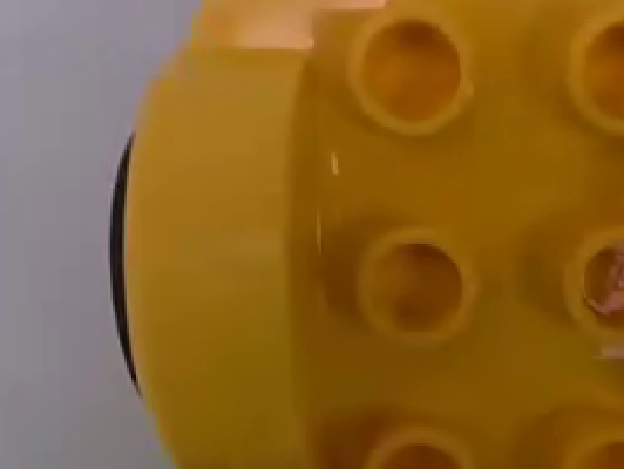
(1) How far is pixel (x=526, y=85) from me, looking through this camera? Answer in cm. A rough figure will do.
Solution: The camera is 7 cm from pixel (x=526, y=85).
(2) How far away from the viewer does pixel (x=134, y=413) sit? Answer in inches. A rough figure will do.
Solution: Roughly 4 in from the viewpoint.
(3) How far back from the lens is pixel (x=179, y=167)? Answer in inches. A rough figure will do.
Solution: It's 3 in away.
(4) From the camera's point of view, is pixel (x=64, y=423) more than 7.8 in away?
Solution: No
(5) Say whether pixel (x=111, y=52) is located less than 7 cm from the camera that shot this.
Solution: No
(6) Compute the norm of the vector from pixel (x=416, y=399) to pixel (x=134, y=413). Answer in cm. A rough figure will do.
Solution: Around 5 cm, point to point.
